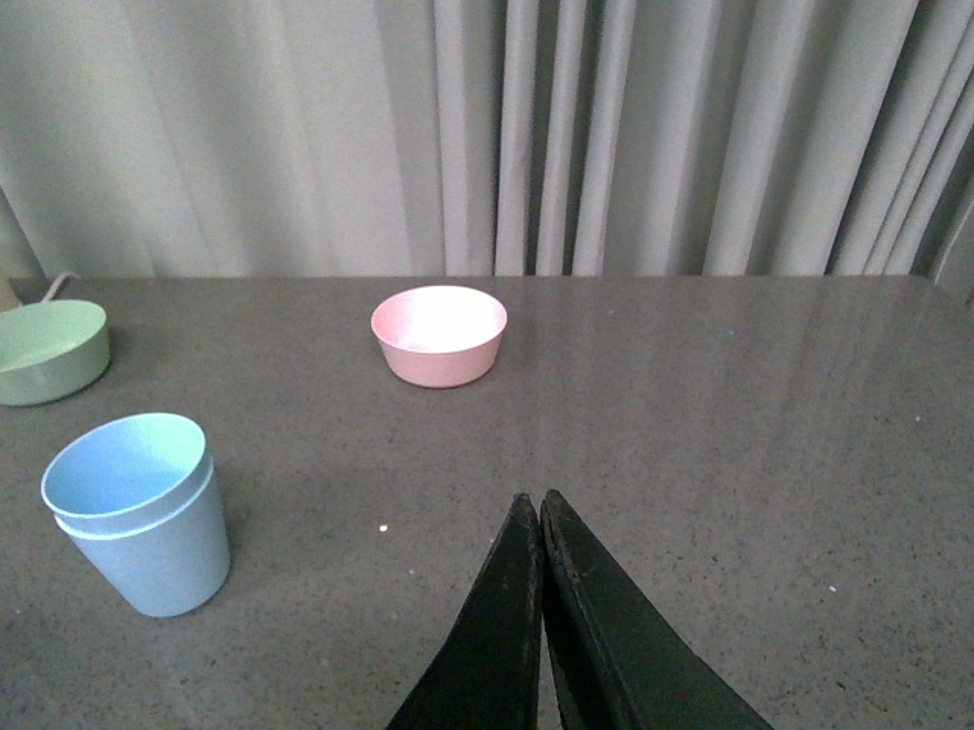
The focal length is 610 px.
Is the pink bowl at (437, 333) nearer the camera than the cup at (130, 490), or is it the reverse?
The cup
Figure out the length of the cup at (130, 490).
Around 11.4 centimetres
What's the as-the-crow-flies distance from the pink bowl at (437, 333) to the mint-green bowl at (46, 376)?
Around 33.4 centimetres
